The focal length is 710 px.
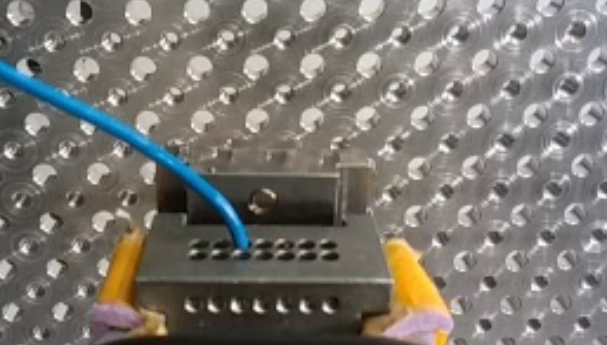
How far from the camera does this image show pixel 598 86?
26.0cm

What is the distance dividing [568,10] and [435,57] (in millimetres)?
46

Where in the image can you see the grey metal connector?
[260, 265]

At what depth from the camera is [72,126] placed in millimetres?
253

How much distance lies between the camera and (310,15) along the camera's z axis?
243 mm

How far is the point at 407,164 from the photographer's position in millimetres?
267

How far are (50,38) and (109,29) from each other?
21 mm

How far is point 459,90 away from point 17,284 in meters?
0.18

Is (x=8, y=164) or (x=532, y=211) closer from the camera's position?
(x=8, y=164)

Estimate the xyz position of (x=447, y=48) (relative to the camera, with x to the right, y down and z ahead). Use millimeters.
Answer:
(50, -43, 251)

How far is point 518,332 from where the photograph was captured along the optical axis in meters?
0.30

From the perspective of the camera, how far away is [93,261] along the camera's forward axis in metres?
0.28

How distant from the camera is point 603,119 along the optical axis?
0.871 ft

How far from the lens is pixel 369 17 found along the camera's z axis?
9.65 inches

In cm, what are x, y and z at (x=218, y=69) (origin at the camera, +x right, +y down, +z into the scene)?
(-3.0, -3.6, 24.9)

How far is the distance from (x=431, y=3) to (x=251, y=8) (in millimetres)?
61

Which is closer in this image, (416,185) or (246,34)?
(246,34)
